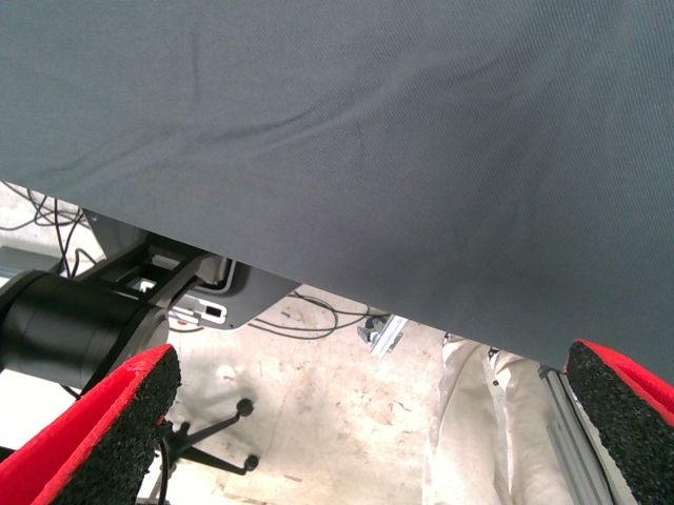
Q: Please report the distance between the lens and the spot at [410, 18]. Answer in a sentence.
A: In camera coordinates, the spot at [410, 18] has a depth of 6.1in.
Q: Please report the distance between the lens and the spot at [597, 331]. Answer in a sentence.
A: In camera coordinates, the spot at [597, 331] has a depth of 8.8in.
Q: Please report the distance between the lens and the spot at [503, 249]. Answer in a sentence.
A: In camera coordinates, the spot at [503, 249] has a depth of 8.0in.
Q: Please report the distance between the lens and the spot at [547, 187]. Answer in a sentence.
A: In camera coordinates, the spot at [547, 187] has a depth of 7.3in.
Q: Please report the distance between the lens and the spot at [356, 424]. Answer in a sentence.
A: In camera coordinates, the spot at [356, 424] has a depth of 72.4in.
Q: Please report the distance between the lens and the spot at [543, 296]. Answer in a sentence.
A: In camera coordinates, the spot at [543, 296] has a depth of 8.5in.
